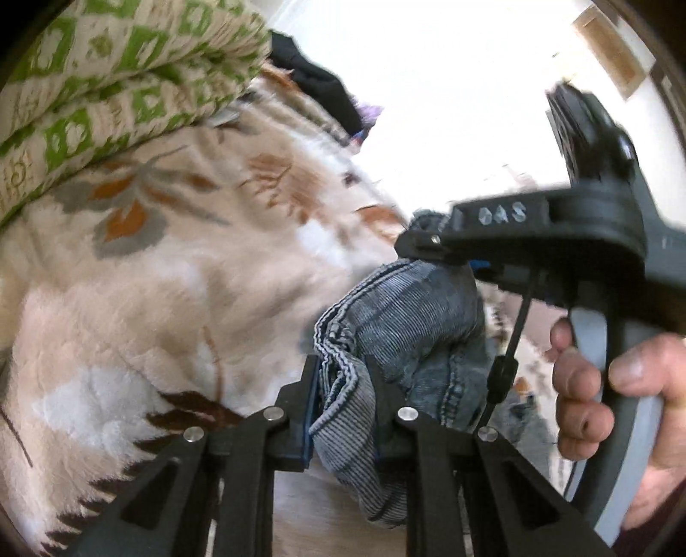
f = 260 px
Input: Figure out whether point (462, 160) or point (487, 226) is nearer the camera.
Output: Point (487, 226)
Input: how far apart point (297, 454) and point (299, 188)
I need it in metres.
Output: 0.268 metres
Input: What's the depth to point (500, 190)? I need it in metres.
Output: 0.403 metres
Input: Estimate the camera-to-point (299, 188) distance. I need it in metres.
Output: 0.275 metres
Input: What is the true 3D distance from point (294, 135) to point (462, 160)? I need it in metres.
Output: 0.283 metres
